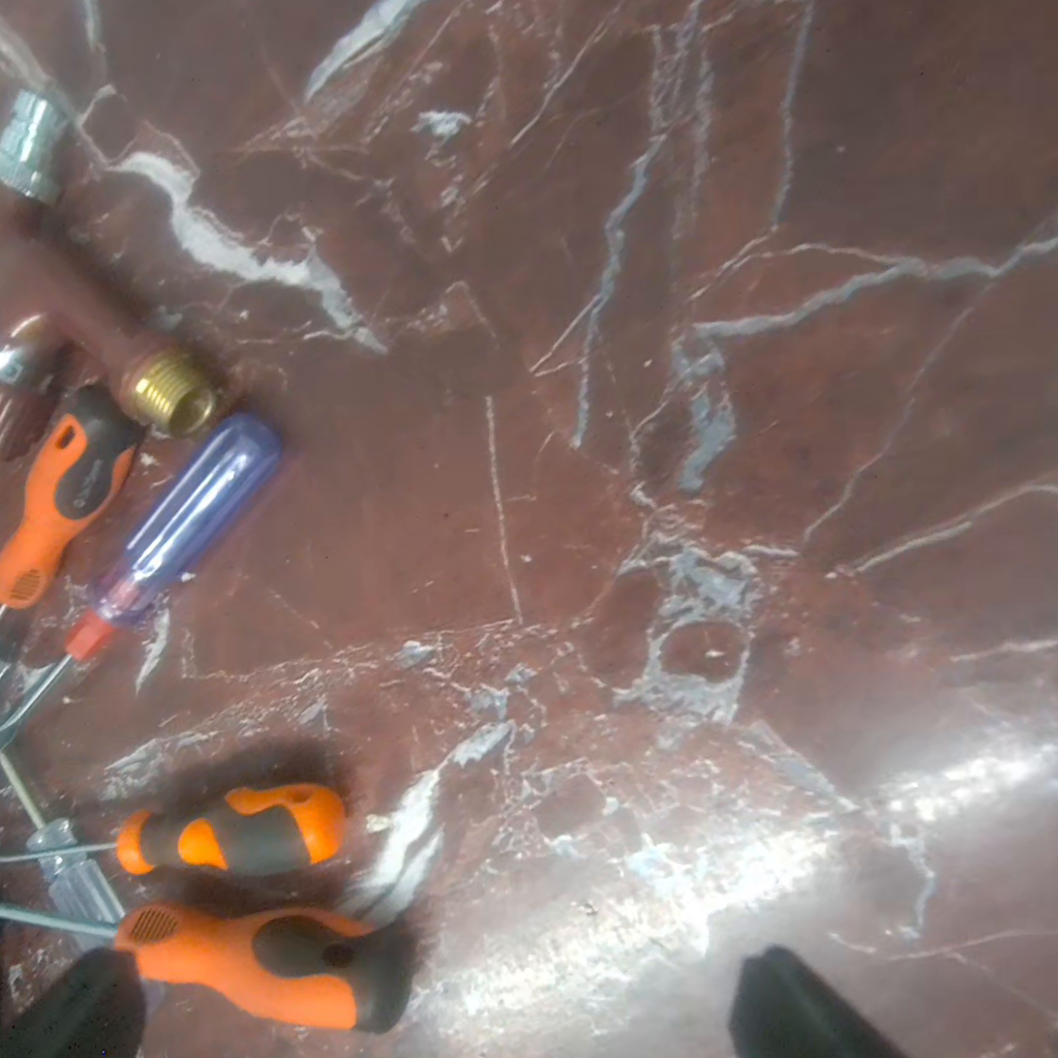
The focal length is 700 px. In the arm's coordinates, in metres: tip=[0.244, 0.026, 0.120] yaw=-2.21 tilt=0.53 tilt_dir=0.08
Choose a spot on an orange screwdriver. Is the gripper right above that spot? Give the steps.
Orange screwdriver: pixel (300, 967)
Where the gripper would land: (578, 750)
Gap right in the image ≈ -0.077 m
Gap up in the image ≈ -0.064 m
Image right, in the arm's axes = (cos(yaw), sin(yaw)) = (cos(-2.21), sin(-2.21)) = (-0.597, -0.803)
Image up, in the arm's axes = (-sin(yaw), cos(yaw)) = (0.803, -0.597)
Move = gap right × image right + gap up × image up = -0.077 × (-0.597, -0.803) + (-0.064) × (0.803, -0.597) = (-0.005, 0.100) m
Target = tip + move = (0.244, 0.026) + (-0.005, 0.100) = (0.239, 0.126) m
Length of the move = √((-0.005)² + 0.100²) = 0.100 m
Lined up (within 0.02 m)? 0.100 ≥ 0.02, so no
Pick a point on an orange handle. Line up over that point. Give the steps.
Orange handle: pixel (80, 467)
Where the gripper would land: (578, 750)
Gap right in the image ≈ -0.155 m
Gap up in the image ≈ 0.076 m
Image right, in the arm's axes = (cos(yaw), sin(yaw)) = (cos(-2.21), sin(-2.21)) = (-0.597, -0.803)
Image up, in the arm's axes = (-sin(yaw), cos(yaw)) = (0.803, -0.597)
Move = gap right × image right + gap up × image up = -0.155 × (-0.597, -0.803) + 0.076 × (0.803, -0.597) = (0.154, 0.079) m
Target = tip + move = (0.244, 0.026) + (0.154, 0.079) = (0.398, 0.105) m
Length of the move = √(0.154² + 0.079²) = 0.173 m
Lined up before the move (within 0.02 m)? 0.173 ≥ 0.02, so no
